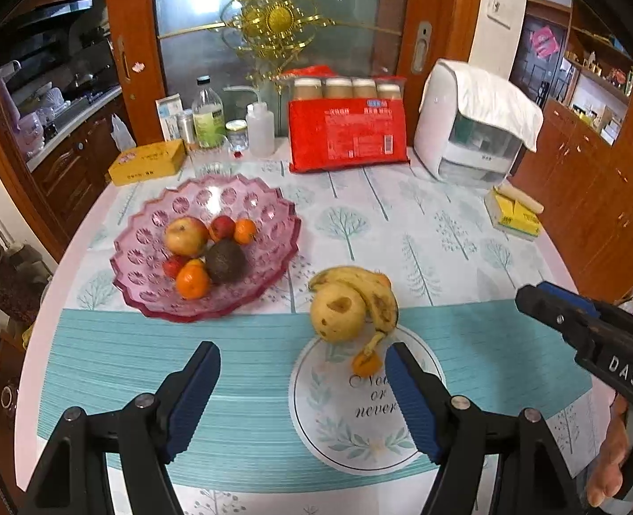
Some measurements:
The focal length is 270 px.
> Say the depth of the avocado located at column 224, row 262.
33.7 centimetres
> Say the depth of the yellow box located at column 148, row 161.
50.9 centimetres
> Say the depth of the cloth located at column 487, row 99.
41.9 centimetres
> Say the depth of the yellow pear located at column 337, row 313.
30.4 centimetres
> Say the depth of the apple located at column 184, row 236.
35.7 centimetres
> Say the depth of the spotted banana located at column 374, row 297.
31.8 centimetres
